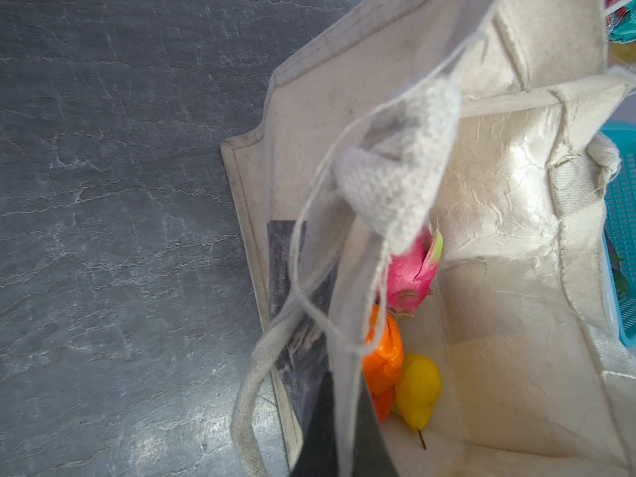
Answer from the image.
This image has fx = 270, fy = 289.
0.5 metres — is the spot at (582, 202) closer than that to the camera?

yes

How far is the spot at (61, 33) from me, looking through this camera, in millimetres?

About 261 millimetres.

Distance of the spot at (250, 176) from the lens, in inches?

I'd say 11.9 inches.

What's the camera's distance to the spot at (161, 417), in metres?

Somewhere near 0.262 metres.

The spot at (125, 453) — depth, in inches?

Depth: 9.9 inches.

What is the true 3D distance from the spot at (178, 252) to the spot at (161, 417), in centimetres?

Approximately 14.4 centimetres.

